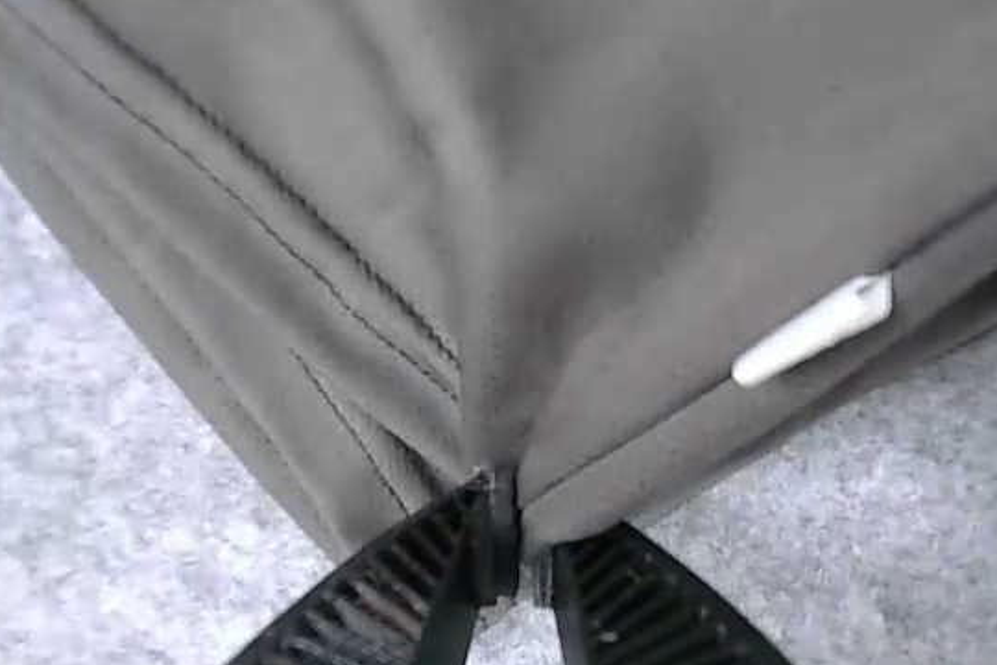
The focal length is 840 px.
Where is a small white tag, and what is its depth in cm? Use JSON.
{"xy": [813, 331], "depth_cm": 12.8}
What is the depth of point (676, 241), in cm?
13.5
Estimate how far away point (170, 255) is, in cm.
14.6
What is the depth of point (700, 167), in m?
0.13
